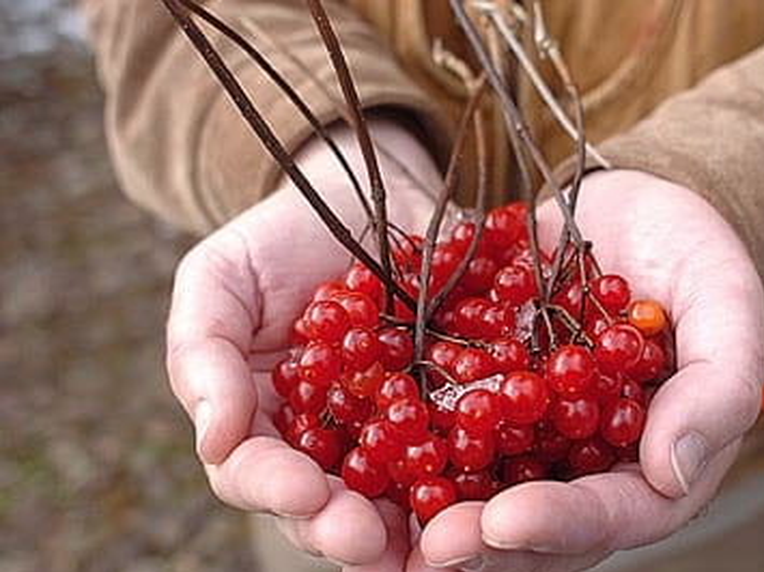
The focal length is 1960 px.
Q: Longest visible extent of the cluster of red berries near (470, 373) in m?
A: 0.115 meters
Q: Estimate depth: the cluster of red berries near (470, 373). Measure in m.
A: 0.566 meters
